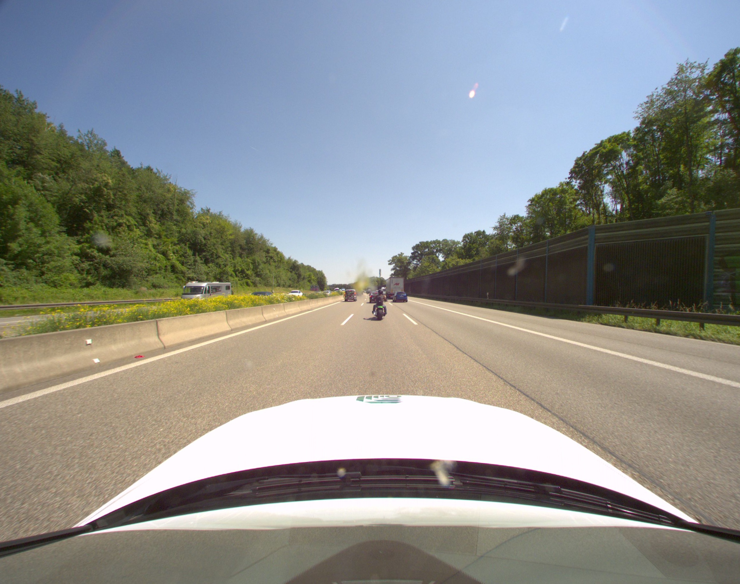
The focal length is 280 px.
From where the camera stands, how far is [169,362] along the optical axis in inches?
240

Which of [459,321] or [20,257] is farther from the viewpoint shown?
[20,257]

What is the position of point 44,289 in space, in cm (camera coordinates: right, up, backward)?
(-3084, 6, -2581)

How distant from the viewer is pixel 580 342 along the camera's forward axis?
25.2 ft

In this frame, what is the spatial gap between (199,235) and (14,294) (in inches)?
1399

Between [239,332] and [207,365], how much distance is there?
542 cm

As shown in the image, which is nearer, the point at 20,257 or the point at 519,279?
the point at 519,279

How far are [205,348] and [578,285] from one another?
18.2m

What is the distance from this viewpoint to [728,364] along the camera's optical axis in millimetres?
5327

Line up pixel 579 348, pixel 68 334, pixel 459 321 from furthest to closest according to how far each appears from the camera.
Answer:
pixel 459 321 → pixel 579 348 → pixel 68 334

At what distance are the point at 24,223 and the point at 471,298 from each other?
145 ft

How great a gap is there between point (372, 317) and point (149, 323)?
1086 centimetres

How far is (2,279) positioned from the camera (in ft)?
74.8

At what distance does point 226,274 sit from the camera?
6576cm

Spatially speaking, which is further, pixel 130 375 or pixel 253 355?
pixel 253 355

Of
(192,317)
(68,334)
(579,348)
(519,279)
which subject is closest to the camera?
(68,334)

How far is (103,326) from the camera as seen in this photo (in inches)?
243

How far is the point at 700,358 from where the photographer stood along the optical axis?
5.91m

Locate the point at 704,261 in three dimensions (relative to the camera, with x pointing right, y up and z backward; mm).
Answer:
(14333, 1239, -12049)

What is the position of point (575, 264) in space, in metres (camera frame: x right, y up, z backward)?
(11.57, 1.48, -16.00)

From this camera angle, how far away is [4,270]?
2406 centimetres

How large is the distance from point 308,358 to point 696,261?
16973mm

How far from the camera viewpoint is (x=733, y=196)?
31250mm
